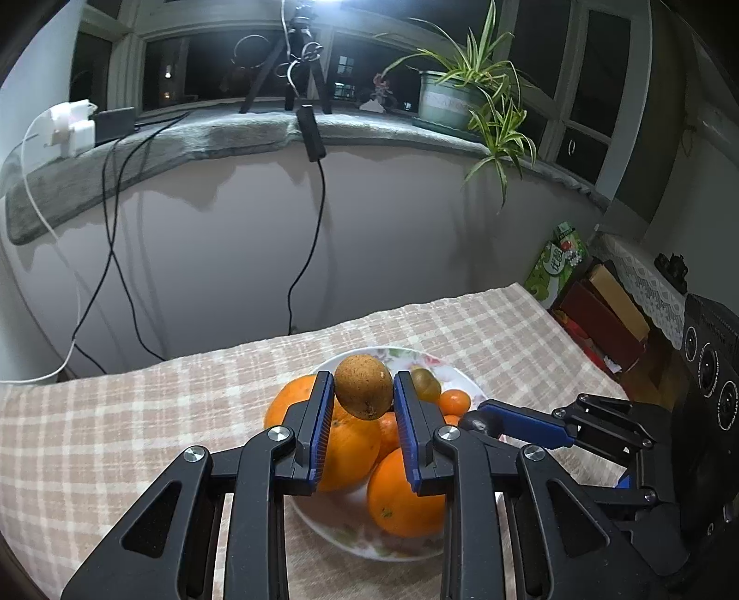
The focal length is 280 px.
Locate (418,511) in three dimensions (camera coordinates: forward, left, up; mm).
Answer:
(122, -29, -110)

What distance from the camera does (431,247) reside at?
1.698 feet

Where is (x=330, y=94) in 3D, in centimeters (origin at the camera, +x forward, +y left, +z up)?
(83.8, 12.5, 79.5)

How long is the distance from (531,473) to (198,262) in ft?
1.32

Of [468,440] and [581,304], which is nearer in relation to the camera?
[468,440]

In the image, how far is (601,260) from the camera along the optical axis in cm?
83.7

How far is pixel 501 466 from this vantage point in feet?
0.22

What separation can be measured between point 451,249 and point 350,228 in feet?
0.77

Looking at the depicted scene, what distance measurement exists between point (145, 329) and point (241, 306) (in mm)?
172

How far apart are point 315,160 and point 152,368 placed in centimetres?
28.1

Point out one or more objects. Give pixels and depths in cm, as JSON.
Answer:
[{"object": "brown speckled fruit", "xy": [364, 386], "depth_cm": 11.3}]

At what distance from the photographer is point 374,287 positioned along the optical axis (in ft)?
1.72

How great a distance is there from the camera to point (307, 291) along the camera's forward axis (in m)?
0.46

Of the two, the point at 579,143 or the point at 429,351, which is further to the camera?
the point at 579,143

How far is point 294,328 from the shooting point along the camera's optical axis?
50.0 cm

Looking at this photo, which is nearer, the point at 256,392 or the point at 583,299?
the point at 256,392

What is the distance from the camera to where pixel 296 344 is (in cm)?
28.2

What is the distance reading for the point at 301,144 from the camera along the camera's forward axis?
0.969 ft
